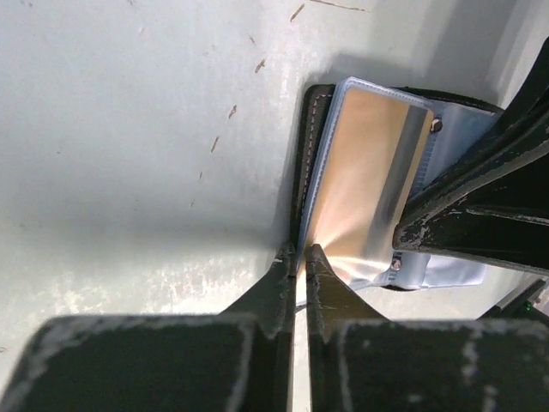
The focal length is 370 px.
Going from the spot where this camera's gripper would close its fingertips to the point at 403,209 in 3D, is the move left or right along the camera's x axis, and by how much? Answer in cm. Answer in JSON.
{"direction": "right", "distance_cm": 4.9}

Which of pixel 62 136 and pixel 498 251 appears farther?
pixel 498 251

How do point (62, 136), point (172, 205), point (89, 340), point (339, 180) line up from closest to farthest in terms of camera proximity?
point (89, 340), point (62, 136), point (172, 205), point (339, 180)

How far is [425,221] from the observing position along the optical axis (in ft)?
0.523

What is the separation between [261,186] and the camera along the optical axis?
0.132 m

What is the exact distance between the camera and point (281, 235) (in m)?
0.150

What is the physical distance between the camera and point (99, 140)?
0.094m

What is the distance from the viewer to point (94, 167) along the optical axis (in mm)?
97

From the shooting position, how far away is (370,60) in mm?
134

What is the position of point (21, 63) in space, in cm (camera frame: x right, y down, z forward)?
(-5.1, -2.9, 8.0)

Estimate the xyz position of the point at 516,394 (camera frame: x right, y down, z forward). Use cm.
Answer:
(2.0, 1.6, 2.8)

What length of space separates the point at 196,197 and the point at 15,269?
0.160ft

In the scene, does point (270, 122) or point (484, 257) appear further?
point (484, 257)

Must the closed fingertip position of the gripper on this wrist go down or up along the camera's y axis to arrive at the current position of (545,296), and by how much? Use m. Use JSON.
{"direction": "down", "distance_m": 0.167}

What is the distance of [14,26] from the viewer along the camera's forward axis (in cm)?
7.6

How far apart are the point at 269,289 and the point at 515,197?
122 millimetres

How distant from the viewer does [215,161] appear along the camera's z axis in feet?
0.381

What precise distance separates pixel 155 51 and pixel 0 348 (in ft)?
0.289

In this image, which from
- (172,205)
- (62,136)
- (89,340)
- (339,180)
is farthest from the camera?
(339,180)

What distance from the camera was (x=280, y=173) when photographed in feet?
0.439

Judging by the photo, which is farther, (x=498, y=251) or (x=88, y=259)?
(x=498, y=251)

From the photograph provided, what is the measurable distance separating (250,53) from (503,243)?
0.134 metres

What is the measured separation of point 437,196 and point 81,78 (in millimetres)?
137

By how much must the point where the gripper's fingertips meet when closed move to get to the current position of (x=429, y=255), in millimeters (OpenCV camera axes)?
(67, 6, 34)

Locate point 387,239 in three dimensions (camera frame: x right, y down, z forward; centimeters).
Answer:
(5.4, 1.6, 17.1)

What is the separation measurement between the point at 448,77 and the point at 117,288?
0.164 metres

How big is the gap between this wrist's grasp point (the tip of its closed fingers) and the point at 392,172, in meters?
0.052
